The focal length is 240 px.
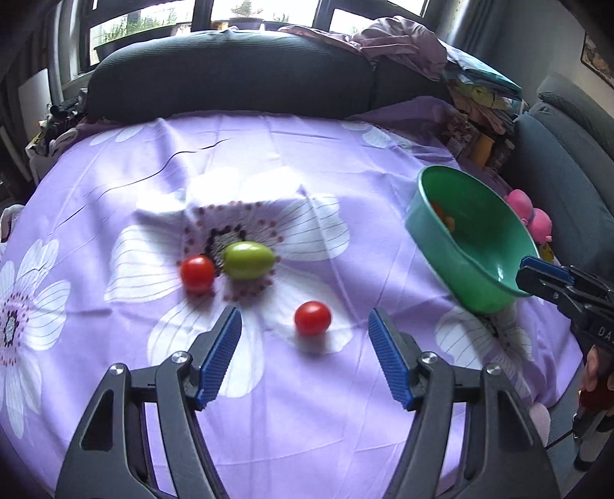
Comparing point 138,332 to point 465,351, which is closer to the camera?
point 138,332

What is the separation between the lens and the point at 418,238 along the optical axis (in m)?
0.222

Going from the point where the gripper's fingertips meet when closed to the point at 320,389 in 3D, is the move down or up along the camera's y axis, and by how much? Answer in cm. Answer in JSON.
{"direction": "down", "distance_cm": 6.7}

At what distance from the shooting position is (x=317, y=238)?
8.47 inches

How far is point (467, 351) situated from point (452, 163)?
436 mm

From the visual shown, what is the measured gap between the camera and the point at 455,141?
0.498 meters

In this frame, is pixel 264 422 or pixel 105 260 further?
pixel 105 260

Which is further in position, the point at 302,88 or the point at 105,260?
the point at 302,88

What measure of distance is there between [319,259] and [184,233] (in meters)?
0.126

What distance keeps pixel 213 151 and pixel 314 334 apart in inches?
11.56

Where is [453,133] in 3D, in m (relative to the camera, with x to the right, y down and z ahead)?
(0.396, -0.322, 0.493)

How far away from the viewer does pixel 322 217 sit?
0.743ft

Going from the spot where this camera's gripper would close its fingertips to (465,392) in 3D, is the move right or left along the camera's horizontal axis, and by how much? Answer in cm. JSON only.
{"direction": "right", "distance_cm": 5.6}

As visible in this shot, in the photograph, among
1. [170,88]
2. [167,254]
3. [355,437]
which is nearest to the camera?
[355,437]

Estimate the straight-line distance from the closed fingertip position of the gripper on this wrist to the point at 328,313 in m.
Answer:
0.048

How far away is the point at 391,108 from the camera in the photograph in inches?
19.69

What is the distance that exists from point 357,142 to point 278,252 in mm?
309

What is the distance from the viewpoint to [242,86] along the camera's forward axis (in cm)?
41.2

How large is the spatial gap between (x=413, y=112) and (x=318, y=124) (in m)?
0.281

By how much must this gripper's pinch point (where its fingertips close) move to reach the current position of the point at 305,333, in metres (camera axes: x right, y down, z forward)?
(-0.002, 0.027, 0.040)

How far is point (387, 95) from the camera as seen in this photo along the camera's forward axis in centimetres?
49.7

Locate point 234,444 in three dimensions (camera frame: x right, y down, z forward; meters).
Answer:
(-0.046, 0.121, 0.105)

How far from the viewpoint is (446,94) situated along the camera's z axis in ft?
1.657

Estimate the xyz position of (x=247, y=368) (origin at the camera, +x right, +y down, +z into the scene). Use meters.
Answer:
(-0.044, 0.085, 0.152)

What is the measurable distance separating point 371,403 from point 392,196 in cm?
25.7

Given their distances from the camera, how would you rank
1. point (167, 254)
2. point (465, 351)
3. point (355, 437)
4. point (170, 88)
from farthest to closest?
point (170, 88)
point (167, 254)
point (465, 351)
point (355, 437)

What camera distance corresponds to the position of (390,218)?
24.0 centimetres
